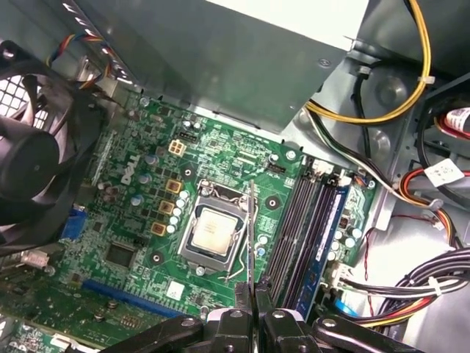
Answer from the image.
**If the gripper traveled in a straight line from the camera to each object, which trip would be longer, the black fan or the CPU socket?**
The CPU socket.

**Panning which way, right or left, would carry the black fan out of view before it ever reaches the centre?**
Right.

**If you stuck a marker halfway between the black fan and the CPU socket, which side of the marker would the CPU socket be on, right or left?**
Right.

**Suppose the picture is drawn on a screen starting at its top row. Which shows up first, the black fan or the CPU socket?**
The black fan.

